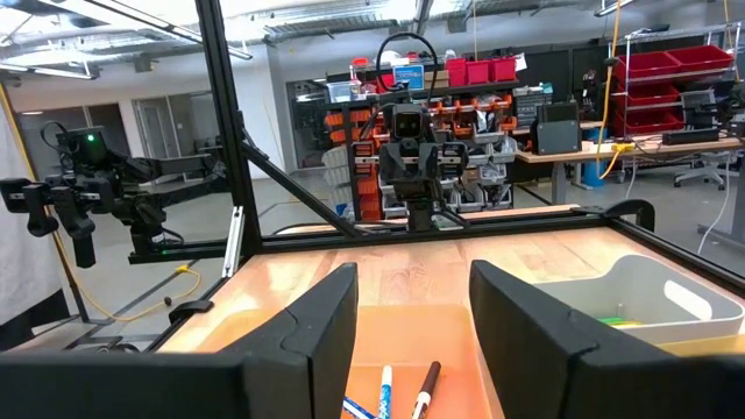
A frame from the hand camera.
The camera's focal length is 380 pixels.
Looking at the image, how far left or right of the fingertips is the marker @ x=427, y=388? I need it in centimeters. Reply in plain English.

Best guess: 3.8 cm right.

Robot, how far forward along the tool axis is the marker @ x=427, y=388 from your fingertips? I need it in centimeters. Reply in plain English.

Something like 17.0 cm.

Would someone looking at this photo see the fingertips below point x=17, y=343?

No.

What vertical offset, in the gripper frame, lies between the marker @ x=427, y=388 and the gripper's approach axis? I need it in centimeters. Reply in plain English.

Around 21.8 cm down, I think.

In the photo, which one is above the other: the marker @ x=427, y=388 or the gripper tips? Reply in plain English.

The gripper tips appear above the marker @ x=427, y=388 in the photo.

